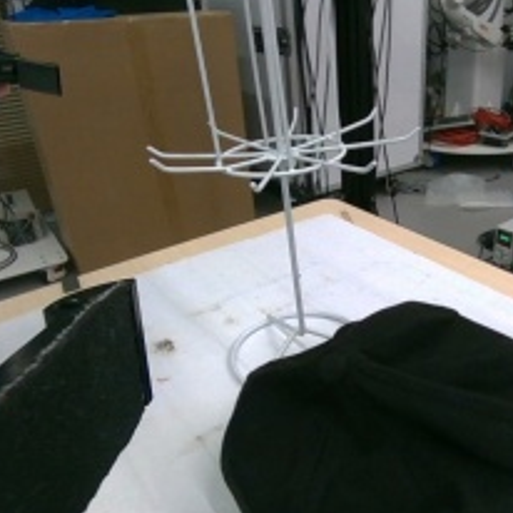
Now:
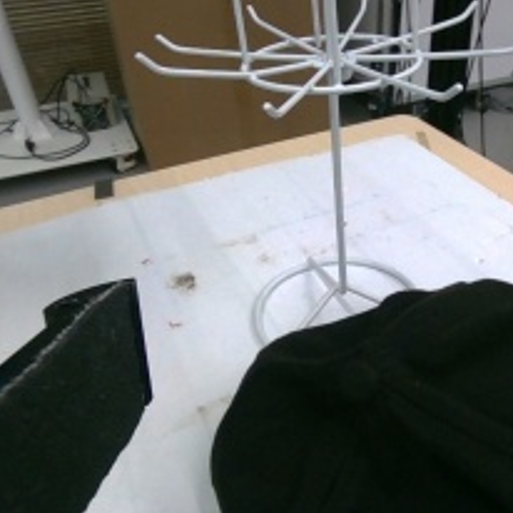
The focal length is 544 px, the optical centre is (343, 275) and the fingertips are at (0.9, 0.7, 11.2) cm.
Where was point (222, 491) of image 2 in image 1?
[234, 482]
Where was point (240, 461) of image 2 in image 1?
[245, 454]
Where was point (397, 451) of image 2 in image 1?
[366, 415]
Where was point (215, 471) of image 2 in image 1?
[226, 470]
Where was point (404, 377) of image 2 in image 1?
[365, 360]
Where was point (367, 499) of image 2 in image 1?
[349, 455]
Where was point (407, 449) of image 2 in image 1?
[372, 411]
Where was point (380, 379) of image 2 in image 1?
[348, 364]
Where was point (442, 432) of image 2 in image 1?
[395, 392]
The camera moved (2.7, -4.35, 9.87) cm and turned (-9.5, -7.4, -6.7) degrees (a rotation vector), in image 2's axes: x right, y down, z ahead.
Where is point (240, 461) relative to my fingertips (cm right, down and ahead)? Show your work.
Same point in image 1: (245, 454)
Lens distortion: small
Corrected for the turn = (245, 454) rotated by (9.5, 7.4, 6.7) degrees = (305, 349)
Shift in y = 349 - 461 = -112 px
Pixels from centre = 349 - 275 = 74 px
Depth = (focal length * move down - pixels from centre * move ahead) / shift = (544 * (-4.35) - 74 * 9.87) / (-112) = (-2366.4 - 730.38) / (-112) = -3096.78 / (-112) = 27.6 cm
Right of the camera = (x - centre x) * depth / focal length = (240 - 343) * 27.6 / 544 = -5.2 cm
Down from the camera = (y - centre y) * depth / focal length = (461 - 275) * 27.6 / 544 = 9.4 cm
Offset = (right, down, depth) - fingertips = (-5.2, 9.4, 27.6) - (0.9, 0.7, 11.2) = (-6.1, 8.7, 16.4) cm
Would closing now pinch that exact spot? no
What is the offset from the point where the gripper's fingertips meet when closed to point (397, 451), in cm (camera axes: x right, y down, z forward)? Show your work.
Same point in image 1: (366, 415)
Lens distortion: small
Corrected for the turn = (366, 415) rotated by (9.5, 7.4, 6.7) degrees = (424, 329)
Shift in y = 329 - 451 = -122 px
Pixels from centre = 329 - 275 = 54 px
Depth = (focal length * move down - pixels from centre * move ahead) / shift = (544 * (-4.35) - 54 * 9.87) / (-122) = (-2366.4 - 532.98) / (-122) = -2899.38 / (-122) = 23.8 cm
Right of the camera = (x - centre x) * depth / focal length = (397 - 343) * 23.8 / 544 = 2.4 cm
Down from the camera = (y - centre y) * depth / focal length = (451 - 275) * 23.8 / 544 = 7.7 cm
Offset = (right, down, depth) - fingertips = (2.4, 7.7, 23.8) - (0.9, 0.7, 11.2) = (1.5, 7.0, 12.6) cm
Would closing now pinch that exact spot? no
